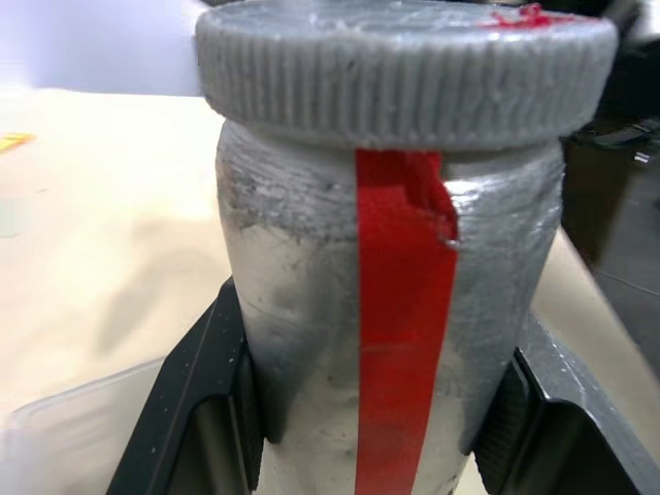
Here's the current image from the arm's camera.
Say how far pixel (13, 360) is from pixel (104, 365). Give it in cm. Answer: It comes to 5.4 centimetres.
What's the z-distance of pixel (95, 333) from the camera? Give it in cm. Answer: Roughly 24.7 centimetres.
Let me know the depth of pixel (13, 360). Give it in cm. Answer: Around 22.9 centimetres.
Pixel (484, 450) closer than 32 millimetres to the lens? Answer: no
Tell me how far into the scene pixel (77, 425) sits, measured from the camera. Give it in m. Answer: 0.193 metres or so.
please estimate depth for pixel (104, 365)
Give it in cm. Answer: Around 22.7 centimetres.
